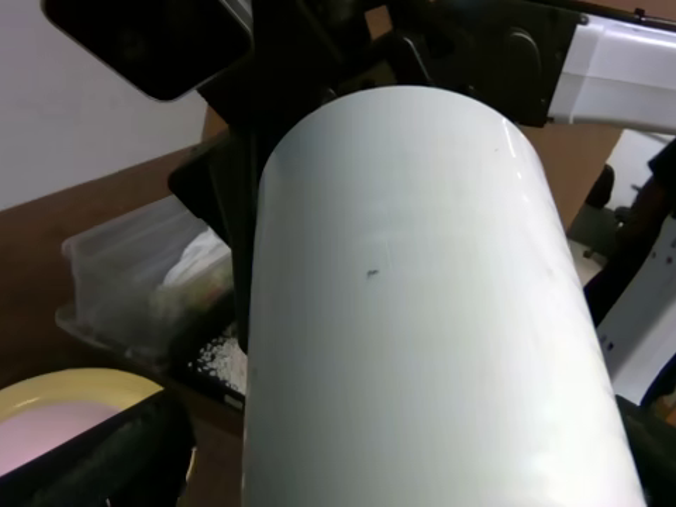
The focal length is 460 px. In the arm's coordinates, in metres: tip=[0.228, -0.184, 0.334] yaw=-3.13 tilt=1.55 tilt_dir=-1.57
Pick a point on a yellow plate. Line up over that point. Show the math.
Yellow plate: at (114, 387)
Where the gripper would land: (387, 416)
Gap right in the picture ≈ -0.173 m
Gap up in the picture ≈ 0.262 m
Picture right, in the arm's axes = (cos(yaw), sin(yaw)) = (cos(-3.13), sin(-3.13)) = (-1.000, -0.012)
Picture up, in the arm's axes = (-sin(yaw), cos(yaw)) = (0.012, -1.000)
Move = gap right × picture right + gap up × picture up = -0.173 × (-1.000, -0.012) + 0.262 × (0.012, -1.000) = (0.176, -0.260) m
Target = tip + move = (0.228, -0.184) + (0.176, -0.260) = (0.404, -0.444) m
Length of the move = √(0.176² + (-0.260)²) = 0.314 m
Already lined up (within 0.02 m)? 0.314 ≥ 0.02, so no
